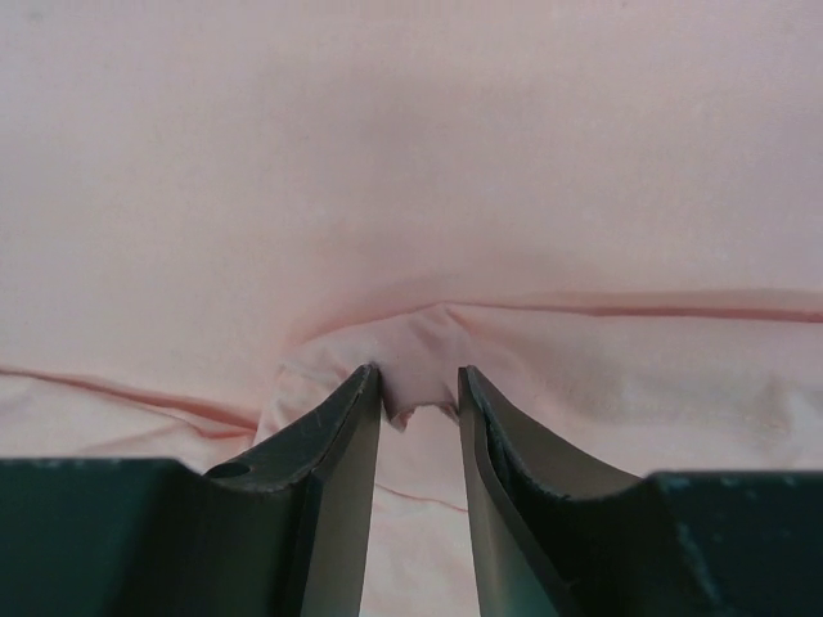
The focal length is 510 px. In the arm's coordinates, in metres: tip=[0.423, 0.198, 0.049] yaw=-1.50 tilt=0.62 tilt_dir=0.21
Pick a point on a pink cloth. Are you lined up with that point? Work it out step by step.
Pink cloth: at (261, 196)
Going straight down, the gripper lands at: (423, 355)
Gap right in the image ≈ -0.056 m
Gap up in the image ≈ 0.051 m
Image right, in the arm's axes = (cos(yaw), sin(yaw)) = (cos(-1.50), sin(-1.50)) = (0.071, -0.997)
Image up, in the arm's axes = (-sin(yaw), cos(yaw)) = (0.997, 0.071)
Move = gap right × image right + gap up × image up = -0.056 × (0.071, -0.997) + 0.051 × (0.997, 0.071) = (0.047, 0.059) m
Goal = tip + move = (0.423, 0.198) + (0.047, 0.059) = (0.470, 0.257) m
Length of the move = √(0.047² + 0.059²) = 0.075 m
Lined up (within 0.02 m)? 0.075 ≥ 0.02, so no
